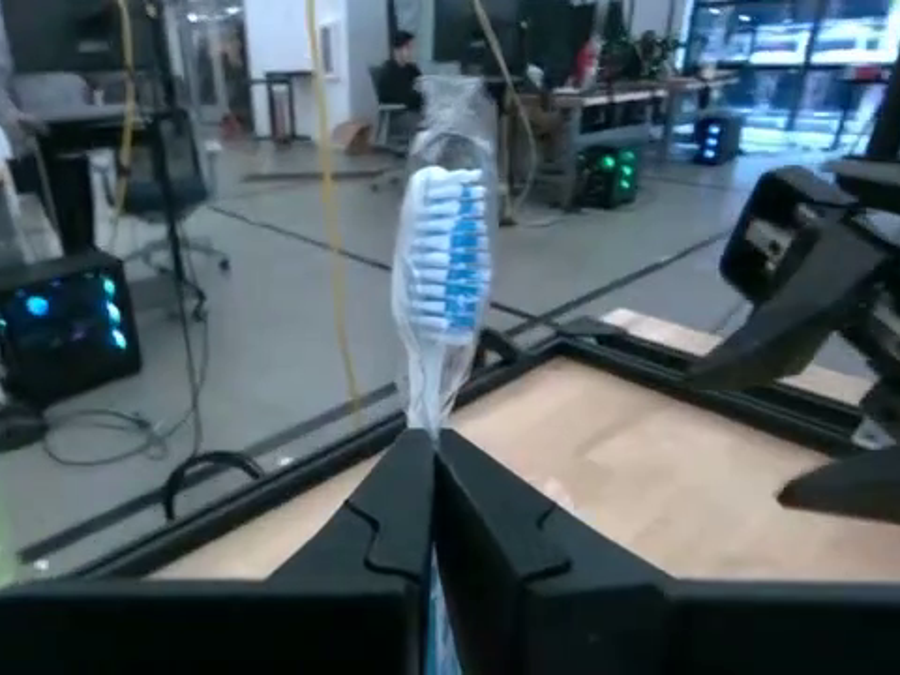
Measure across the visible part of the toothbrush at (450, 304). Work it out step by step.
Real size ≈ 1.7 cm
Edge pixels: (391, 299), (485, 307)
Size in pixels = √((485 − 391)² + (307 − 299)²) = 94 px
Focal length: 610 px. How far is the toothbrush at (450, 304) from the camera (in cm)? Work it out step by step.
Distance from the camera = focal length × real size ÷ size in pixels = 610 × 1.7 ÷ 94 = 11.0 cm
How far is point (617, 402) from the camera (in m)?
0.60
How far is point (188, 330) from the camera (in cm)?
286.0
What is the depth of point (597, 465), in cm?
51.2
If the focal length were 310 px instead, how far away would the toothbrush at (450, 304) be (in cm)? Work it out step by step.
Distance from the camera = focal length × real size ÷ size in pixels = 310 × 1.7 ÷ 94 = 5.6 cm
